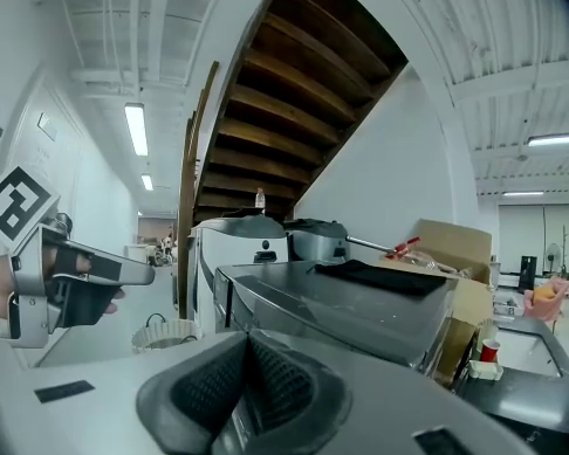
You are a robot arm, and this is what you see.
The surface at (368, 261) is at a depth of 1.5 meters.
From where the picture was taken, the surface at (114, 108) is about 1.3 meters away.
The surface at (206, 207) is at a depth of 1.9 meters.
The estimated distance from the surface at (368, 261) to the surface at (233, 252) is 1.1 meters.
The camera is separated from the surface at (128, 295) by 2.0 meters.
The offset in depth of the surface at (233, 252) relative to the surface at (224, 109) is -0.2 meters.
